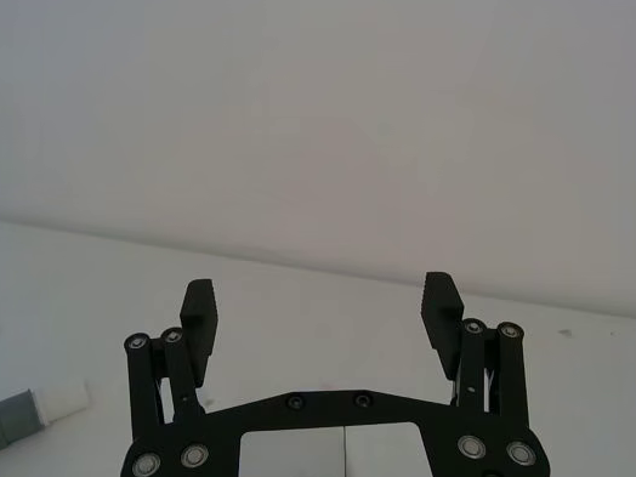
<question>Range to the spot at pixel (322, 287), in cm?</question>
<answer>44.9 cm</answer>
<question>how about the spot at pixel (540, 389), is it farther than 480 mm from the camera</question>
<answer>no</answer>
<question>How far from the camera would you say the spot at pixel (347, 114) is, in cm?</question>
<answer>39.7 cm</answer>
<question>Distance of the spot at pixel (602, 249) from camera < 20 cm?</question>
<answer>no</answer>
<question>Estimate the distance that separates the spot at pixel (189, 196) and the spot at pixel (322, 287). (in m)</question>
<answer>0.160 m</answer>
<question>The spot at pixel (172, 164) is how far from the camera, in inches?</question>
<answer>18.0 in</answer>
